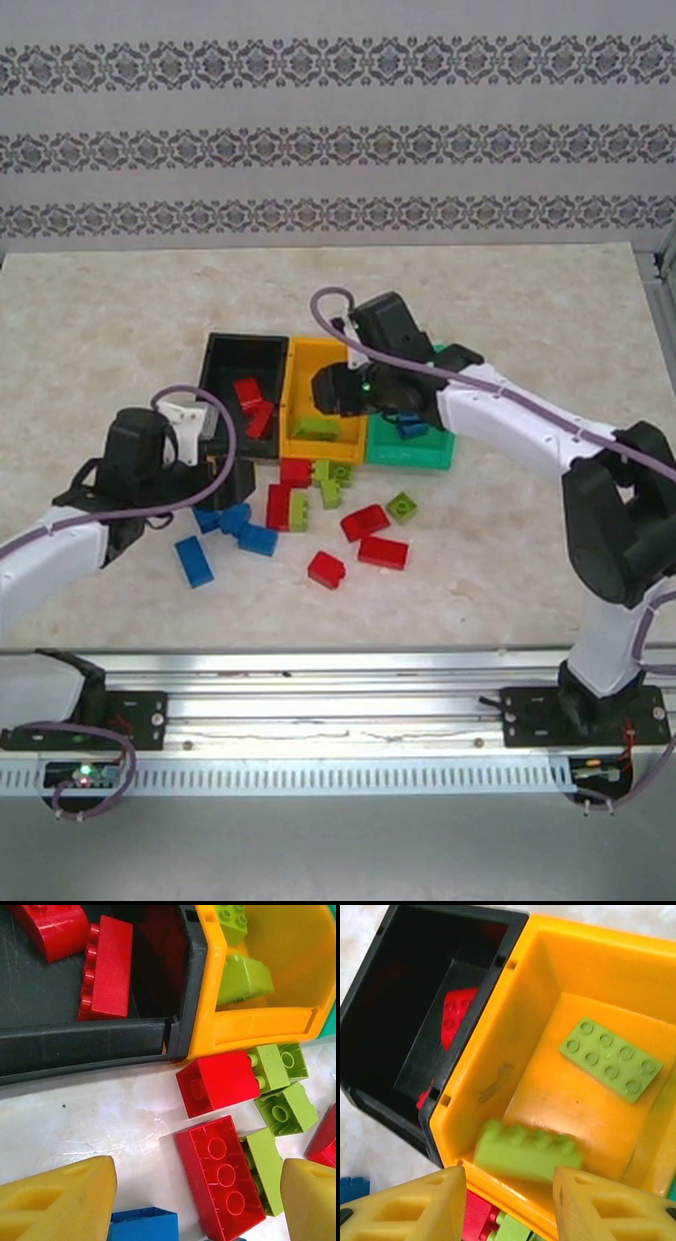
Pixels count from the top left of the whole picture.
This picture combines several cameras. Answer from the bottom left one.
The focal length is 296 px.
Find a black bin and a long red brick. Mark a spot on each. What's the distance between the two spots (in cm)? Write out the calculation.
Black bin: at (52, 1047), depth ≈ 13.2 cm
Long red brick: at (223, 1174), depth ≈ 17.4 cm
Difference in the image plane ≈ 10.9 cm
Depth difference = 17.4 − 13.2 = 4.2 cm
Distance = √(difference in the image plane² + depth difference²) = √(10.9² + 4.2²) = 11.7 cm
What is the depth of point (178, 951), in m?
0.14
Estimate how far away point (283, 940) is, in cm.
23.8
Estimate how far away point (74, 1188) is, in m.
0.07
